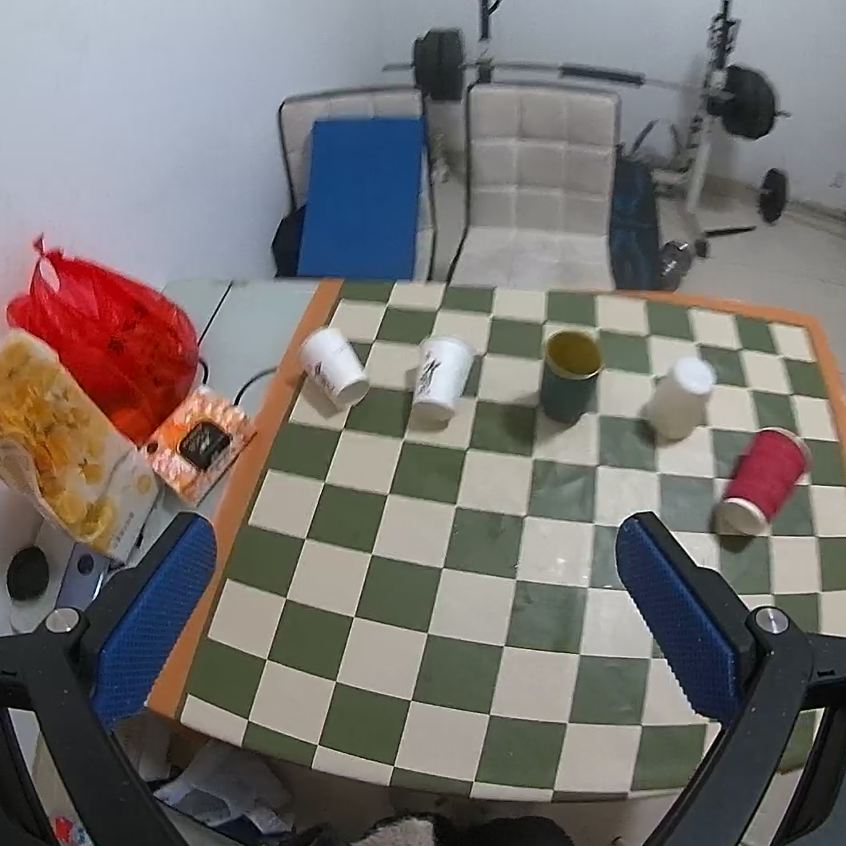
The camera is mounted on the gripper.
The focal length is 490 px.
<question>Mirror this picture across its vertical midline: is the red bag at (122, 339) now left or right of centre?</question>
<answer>Right.</answer>
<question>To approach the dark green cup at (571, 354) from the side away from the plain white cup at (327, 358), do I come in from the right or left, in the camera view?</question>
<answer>Right.</answer>
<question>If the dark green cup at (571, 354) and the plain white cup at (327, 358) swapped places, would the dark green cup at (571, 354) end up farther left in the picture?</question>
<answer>Yes.</answer>
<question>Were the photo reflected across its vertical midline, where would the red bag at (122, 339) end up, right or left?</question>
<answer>Right.</answer>
